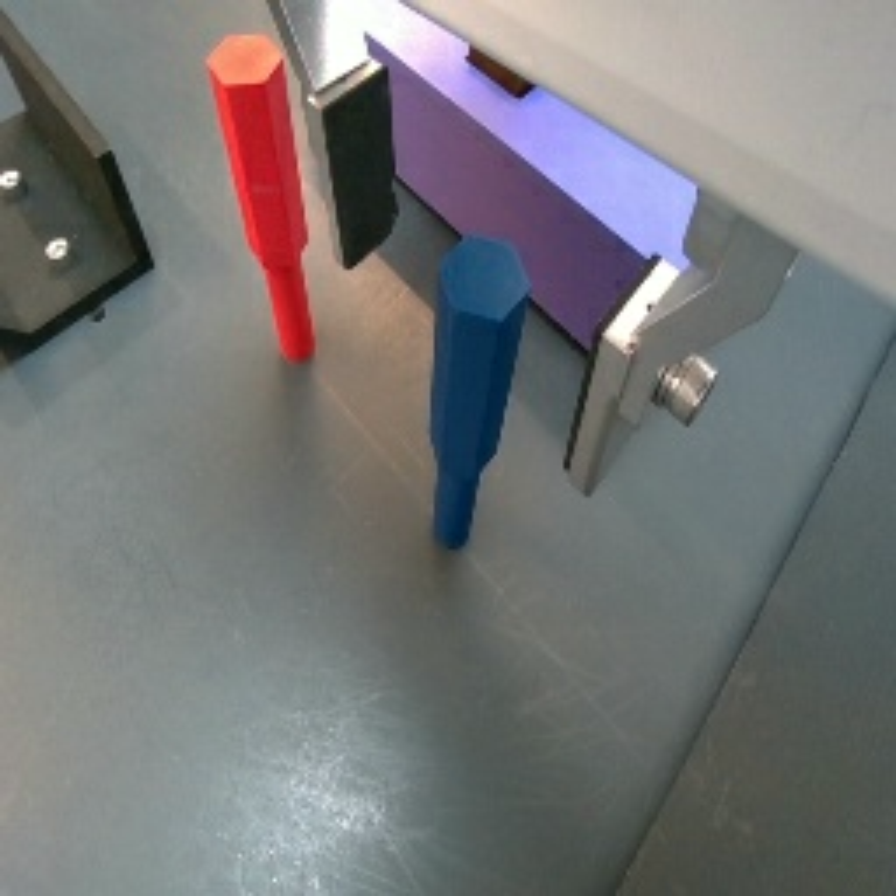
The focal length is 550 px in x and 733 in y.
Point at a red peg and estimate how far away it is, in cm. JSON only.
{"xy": [246, 71], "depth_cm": 16.1}
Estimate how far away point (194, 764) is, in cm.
17.5
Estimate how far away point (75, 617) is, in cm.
19.2
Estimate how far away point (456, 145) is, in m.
0.250
